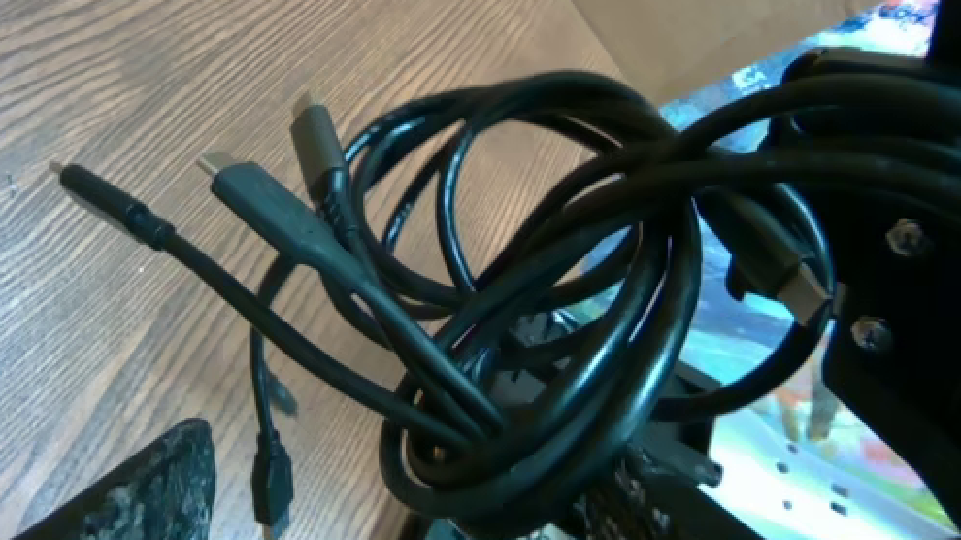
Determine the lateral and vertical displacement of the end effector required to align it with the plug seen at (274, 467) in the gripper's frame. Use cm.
left 7.5 centimetres, down 19.7 centimetres
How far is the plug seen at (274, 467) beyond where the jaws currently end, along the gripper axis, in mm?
approximately 184 millimetres
